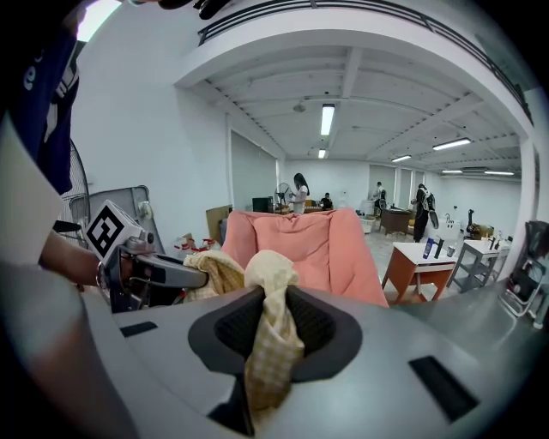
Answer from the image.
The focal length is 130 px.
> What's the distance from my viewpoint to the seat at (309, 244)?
0.59 metres
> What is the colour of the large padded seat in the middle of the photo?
Pink
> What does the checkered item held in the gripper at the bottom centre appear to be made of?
Woven fabric
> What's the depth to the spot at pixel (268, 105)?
2.02 metres
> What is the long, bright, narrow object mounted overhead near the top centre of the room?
It is a ceiling light.
